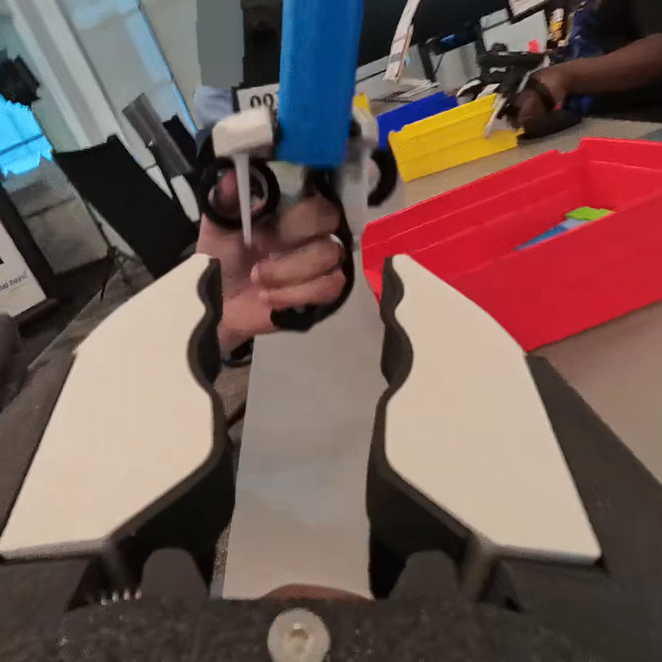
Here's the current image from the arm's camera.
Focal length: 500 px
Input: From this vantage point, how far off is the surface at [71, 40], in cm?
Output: I'd estimate 435.4 centimeters.
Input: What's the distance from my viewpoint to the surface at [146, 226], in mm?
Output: I'd estimate 1291 millimeters.
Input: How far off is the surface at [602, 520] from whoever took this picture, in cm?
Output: Estimated at 6.9 centimeters.
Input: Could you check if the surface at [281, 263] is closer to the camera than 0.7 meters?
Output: yes
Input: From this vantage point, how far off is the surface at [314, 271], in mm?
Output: Its depth is about 291 millimeters.
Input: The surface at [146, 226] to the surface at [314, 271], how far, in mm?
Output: About 1141 millimeters, straight-line.
